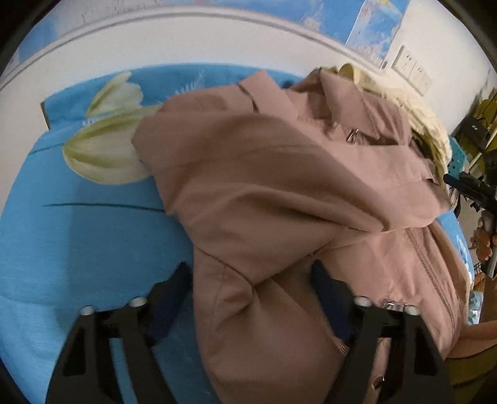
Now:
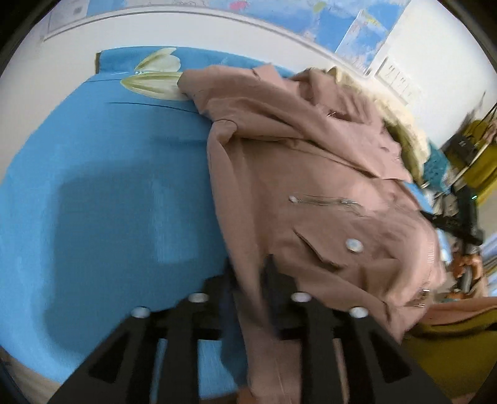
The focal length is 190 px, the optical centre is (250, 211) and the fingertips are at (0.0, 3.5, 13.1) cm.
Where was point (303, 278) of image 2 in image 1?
out of view
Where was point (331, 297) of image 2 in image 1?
out of view
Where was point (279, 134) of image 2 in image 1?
[312, 250]
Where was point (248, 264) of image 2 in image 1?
out of view
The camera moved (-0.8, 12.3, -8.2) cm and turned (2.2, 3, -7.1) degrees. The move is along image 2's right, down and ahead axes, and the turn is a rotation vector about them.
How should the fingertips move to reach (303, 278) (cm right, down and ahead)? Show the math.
Same point in image 1: out of view, so can't triangulate
Estimated depth ≈ 12.3 cm
Right of the camera ≈ 3.7 cm
Down from the camera ≈ 4.7 cm
Offset = (right, down, depth) - fingertips = (3.7, 4.7, 12.3) - (0.0, 3.5, 13.1) = (3.7, 1.2, -0.8) cm
Between the fingers? maybe
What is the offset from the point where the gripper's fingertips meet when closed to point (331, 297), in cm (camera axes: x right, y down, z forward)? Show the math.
Same point in image 1: out of view, so can't triangulate
Estimated depth ≈ 11.2 cm
Right of the camera ≈ 5.6 cm
Down from the camera ≈ 5.9 cm
Offset = (right, down, depth) - fingertips = (5.6, 5.9, 11.2) - (0.0, 3.5, 13.1) = (5.6, 2.4, -1.9) cm
Between the fingers? no
